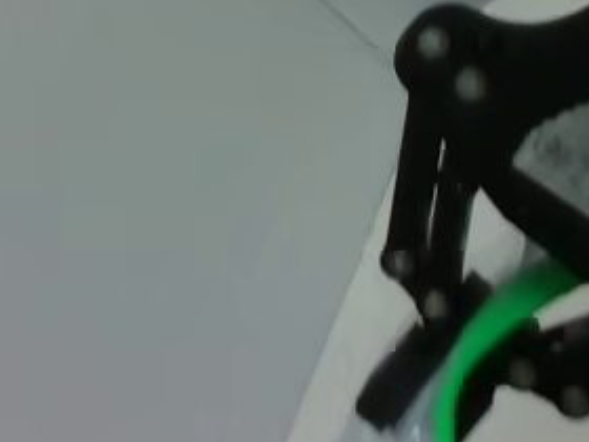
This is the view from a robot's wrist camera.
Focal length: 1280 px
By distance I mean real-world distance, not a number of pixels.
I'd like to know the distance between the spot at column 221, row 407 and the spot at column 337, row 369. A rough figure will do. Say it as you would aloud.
fifty-six millimetres
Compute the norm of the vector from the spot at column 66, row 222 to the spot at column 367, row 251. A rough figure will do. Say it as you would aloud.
one hundred seventy-eight millimetres
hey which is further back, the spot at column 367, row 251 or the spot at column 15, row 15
the spot at column 367, row 251
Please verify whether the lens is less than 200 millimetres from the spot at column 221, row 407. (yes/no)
no
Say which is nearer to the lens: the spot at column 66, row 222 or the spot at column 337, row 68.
the spot at column 66, row 222
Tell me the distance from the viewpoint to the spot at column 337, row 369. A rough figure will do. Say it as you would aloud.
five hundred sixty-three millimetres
